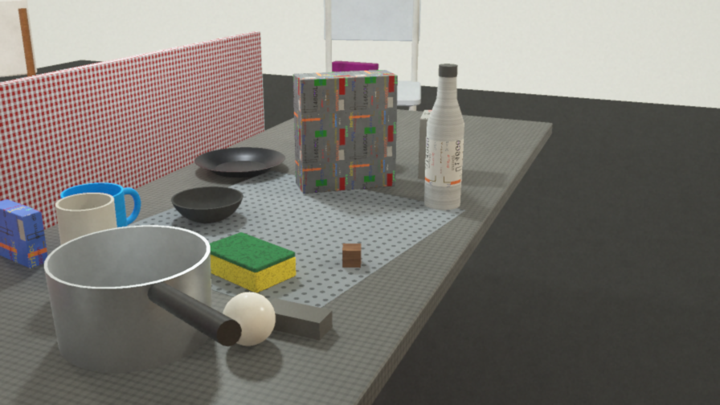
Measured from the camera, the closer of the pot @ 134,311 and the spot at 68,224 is the pot @ 134,311.
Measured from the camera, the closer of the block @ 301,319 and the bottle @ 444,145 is the block.
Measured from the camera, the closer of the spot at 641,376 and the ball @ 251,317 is the ball @ 251,317.
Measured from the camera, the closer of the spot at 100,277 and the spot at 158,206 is the spot at 100,277.
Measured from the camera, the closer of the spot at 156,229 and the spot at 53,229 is the spot at 156,229.
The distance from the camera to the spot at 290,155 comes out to 151.4 cm.
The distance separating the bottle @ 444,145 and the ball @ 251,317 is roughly 51.7 cm.
